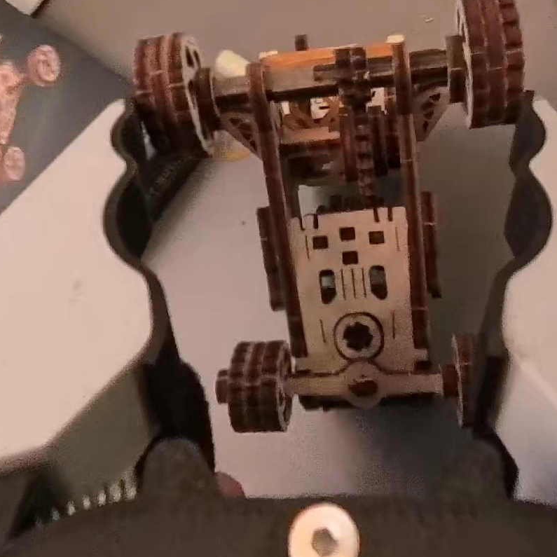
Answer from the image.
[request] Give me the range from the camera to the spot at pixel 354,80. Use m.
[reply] 0.125 meters.
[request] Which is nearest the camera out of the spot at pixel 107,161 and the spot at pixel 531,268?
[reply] The spot at pixel 531,268.
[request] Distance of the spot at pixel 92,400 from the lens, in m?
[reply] 0.071 meters.
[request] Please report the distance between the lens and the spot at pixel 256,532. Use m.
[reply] 0.057 meters.
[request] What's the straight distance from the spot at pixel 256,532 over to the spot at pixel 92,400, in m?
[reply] 0.026 meters.
